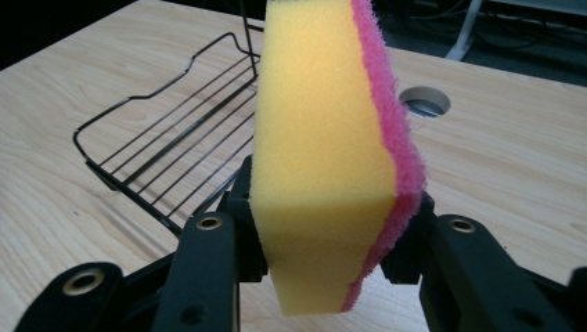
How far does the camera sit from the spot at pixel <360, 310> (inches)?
It's 7.4 in away.
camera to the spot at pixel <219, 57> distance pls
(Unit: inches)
It's about 15.8 in away.
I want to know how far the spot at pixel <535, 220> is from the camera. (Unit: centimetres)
About 21.4 cm.
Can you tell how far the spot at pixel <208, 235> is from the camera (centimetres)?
6.9 cm, roughly.
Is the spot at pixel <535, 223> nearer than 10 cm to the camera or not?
nope
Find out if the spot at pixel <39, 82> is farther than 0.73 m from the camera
nope
